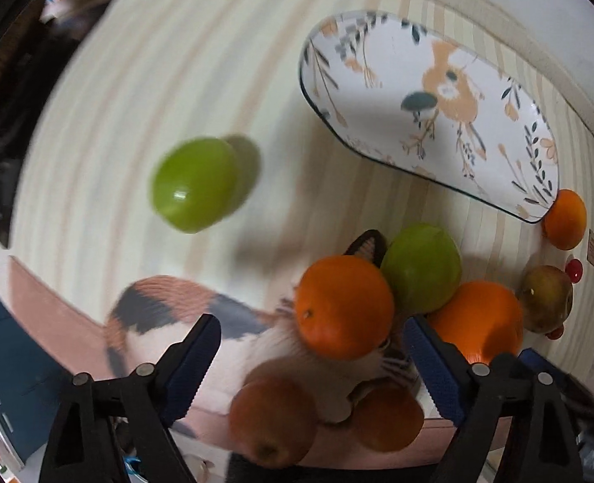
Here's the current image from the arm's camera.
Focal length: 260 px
> From where the camera stands, is the surface at column 435, row 176 or the surface at column 353, row 280 closer?
The surface at column 353, row 280
> From where the camera stands, is the surface at column 171, row 212 or the surface at column 329, row 363 closer?
The surface at column 171, row 212
> What's the range from the camera to the surface at column 197, row 232?
Approximately 14.5 cm
> Could you estimate how far the surface at column 395, row 154 is from the camera?
Approximately 15.4 cm
> distance from camera to the surface at column 352, row 245?
Approximately 16.2 cm
> If you stretched a string from the surface at column 197, row 232 straight to the surface at column 435, row 176, how long would it be?
Approximately 16.0 cm
